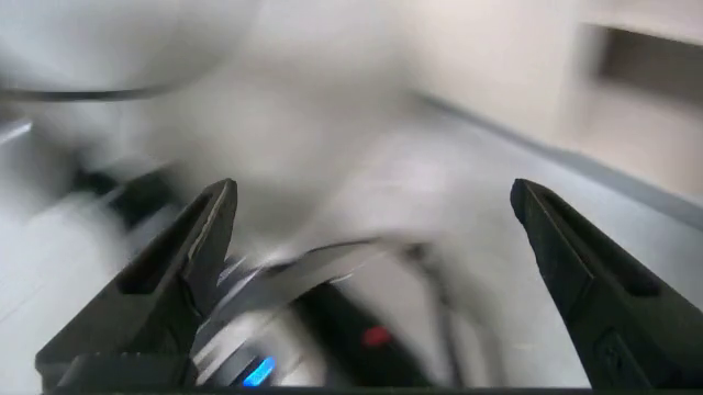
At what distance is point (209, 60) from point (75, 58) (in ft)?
0.68

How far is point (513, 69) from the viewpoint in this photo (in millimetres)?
582

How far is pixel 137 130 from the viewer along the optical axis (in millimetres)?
673

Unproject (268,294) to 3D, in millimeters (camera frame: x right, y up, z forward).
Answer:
(-134, -161, 591)

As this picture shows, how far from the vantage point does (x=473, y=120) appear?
75.3cm

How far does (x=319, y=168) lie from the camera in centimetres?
96.3

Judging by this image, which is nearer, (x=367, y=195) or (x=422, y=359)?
(x=422, y=359)

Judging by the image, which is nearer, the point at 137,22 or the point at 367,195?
the point at 137,22

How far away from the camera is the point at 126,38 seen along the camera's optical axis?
58.4 centimetres

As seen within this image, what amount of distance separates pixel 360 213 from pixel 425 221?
7.03 inches

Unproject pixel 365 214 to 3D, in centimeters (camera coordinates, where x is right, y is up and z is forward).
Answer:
(4.0, -4.8, 97.4)

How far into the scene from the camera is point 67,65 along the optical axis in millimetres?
585

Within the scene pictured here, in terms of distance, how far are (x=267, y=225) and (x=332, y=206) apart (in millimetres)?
187

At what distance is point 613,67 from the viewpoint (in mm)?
470

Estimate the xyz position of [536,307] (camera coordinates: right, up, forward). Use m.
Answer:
(0.374, -0.224, 0.720)

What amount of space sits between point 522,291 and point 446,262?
6.54 inches

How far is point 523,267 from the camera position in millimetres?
772

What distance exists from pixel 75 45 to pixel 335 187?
0.65 m

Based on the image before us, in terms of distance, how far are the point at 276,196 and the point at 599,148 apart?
27.28 inches

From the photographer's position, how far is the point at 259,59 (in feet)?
2.28
